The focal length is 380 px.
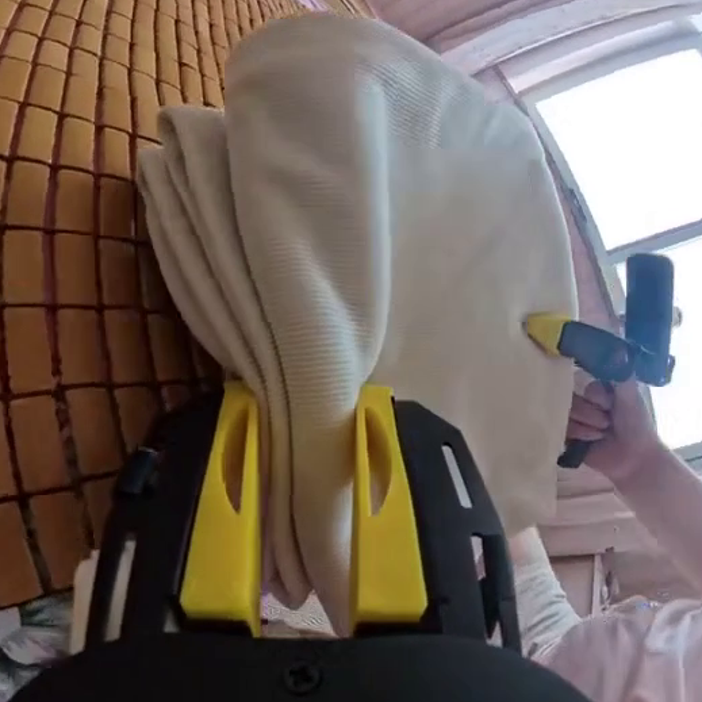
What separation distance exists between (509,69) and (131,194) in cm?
243.8

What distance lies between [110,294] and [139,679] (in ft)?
0.641

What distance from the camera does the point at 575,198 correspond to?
177.1 cm

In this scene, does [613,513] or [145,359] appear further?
[613,513]

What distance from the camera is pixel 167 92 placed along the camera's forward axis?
26.2cm

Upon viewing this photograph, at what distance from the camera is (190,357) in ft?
0.709

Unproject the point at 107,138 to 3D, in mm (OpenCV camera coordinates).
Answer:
(-160, -147, 201)

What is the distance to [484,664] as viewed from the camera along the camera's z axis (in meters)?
0.044

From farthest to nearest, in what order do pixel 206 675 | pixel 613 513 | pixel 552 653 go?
pixel 613 513 > pixel 552 653 > pixel 206 675

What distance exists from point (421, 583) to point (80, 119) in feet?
0.988

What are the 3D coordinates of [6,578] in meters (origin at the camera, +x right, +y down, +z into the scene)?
(-0.142, 0.092, 0.096)

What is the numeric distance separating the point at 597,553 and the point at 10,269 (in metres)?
2.206

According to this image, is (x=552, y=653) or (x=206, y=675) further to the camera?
(x=552, y=653)

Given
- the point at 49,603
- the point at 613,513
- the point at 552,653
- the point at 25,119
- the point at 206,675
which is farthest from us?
the point at 613,513

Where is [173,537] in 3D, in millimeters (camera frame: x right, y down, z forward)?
(-35, 37, 64)

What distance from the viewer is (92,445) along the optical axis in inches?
5.96

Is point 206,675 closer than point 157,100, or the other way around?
point 206,675

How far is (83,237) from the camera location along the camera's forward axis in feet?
0.574

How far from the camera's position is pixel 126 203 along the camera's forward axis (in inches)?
8.02

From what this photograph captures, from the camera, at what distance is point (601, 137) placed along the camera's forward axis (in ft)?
5.619

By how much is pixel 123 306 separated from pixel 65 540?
0.417ft

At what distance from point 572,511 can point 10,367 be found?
2.167m

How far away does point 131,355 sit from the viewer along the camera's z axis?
184mm
